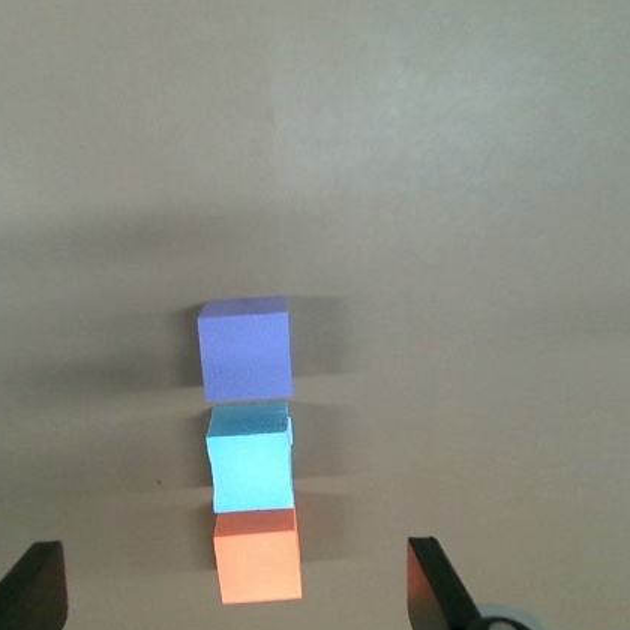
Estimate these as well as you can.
Question: Fingertips to the blue block at (x=249, y=456), what's the distance?
Answer: 25.7 centimeters in a straight line.

